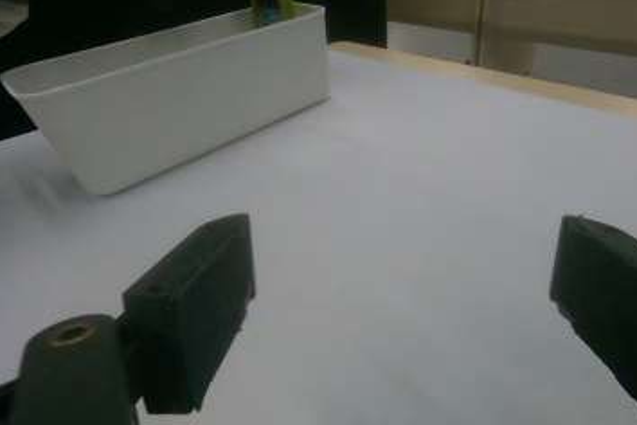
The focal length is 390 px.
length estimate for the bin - 25.6 centimetres
